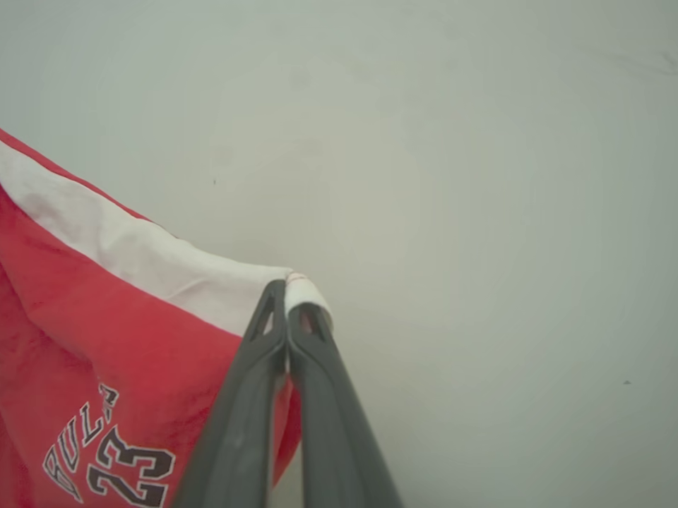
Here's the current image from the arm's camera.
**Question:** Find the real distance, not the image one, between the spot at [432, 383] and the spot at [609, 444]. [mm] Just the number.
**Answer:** 209

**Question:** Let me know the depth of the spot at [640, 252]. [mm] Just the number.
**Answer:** 388

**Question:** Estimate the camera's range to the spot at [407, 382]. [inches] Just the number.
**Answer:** 18.7

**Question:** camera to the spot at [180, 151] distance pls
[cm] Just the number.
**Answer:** 54.0

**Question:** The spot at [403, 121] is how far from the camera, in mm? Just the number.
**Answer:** 446

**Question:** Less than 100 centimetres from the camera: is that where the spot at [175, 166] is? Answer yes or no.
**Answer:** yes

